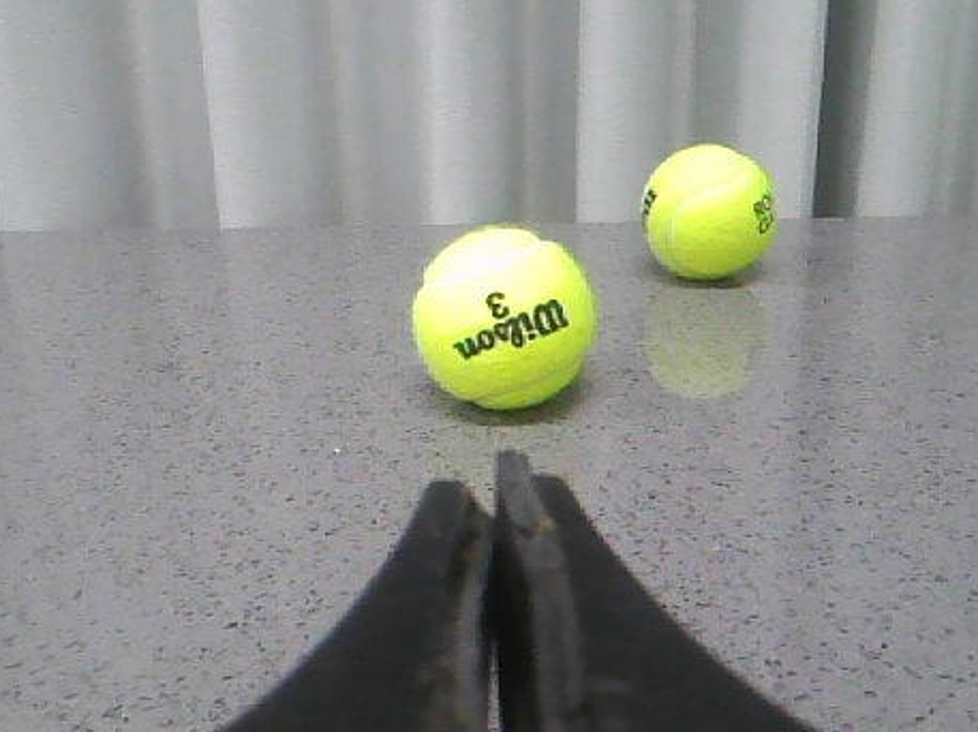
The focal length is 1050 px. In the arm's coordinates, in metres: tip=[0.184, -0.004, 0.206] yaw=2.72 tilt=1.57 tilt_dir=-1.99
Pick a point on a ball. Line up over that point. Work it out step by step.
Ball: pixel (503, 313)
Going straight down, the gripper lands: below the image
Gap right in the image ≈ 0.006 m
Gap up in the image ≈ 0.237 m
Image right, in the arm's axes = (cos(yaw), sin(yaw)) = (cos(2.72), sin(2.72)) = (-0.912, 0.409)
Image up, in the arm's axes = (-sin(yaw), cos(yaw)) = (-0.409, -0.912)
Move = gap right × image right + gap up × image up = 0.006 × (-0.912, 0.409) + 0.237 × (-0.409, -0.912) = (-0.102, -0.214) m
Goal = tip + move = (0.184, -0.004) + (-0.102, -0.214) = (0.082, -0.218) m
Distance to move = √((-0.102)² + (-0.214)²) = 0.237 m
Lined up before moving (within 0.02 m)? 0.237 ≥ 0.02, so no
